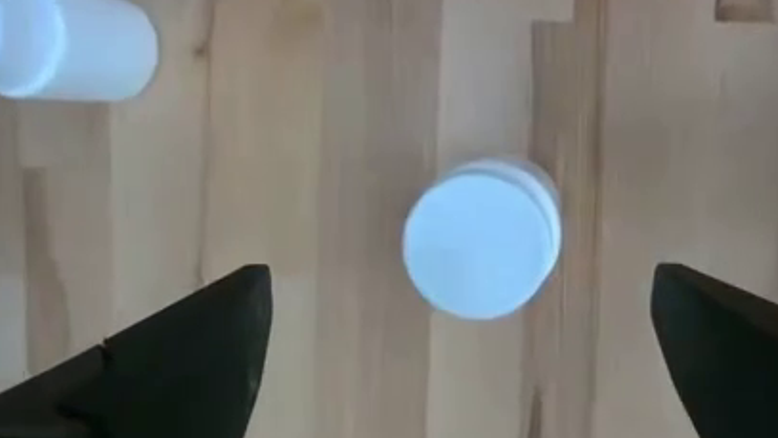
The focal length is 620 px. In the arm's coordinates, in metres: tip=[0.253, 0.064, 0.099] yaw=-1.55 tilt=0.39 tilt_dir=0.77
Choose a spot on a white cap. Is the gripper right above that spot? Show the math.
White cap: pixel (484, 224)
Going straight down, the gripper lands at: (511, 258)
Gap right in the picture ≈ -0.006 m
Gap up in the picture ≈ 0.007 m
Picture right, in the arm's axes = (cos(yaw), sin(yaw)) = (cos(-1.55), sin(-1.55)) = (0.021, -1.000)
Picture up, in the arm's axes = (-sin(yaw), cos(yaw)) = (1.000, 0.021)
Move = gap right × picture right + gap up × picture up = -0.006 × (0.021, -1.000) + 0.007 × (1.000, 0.021) = (0.007, 0.006) m
Goal = tip + move = (0.253, 0.064) + (0.007, 0.006) = (0.260, 0.070) m
Length of the move = √(0.007² + 0.006²) = 0.009 m
Lined up (within 0.02 m)? 0.009 < 0.02, so yes
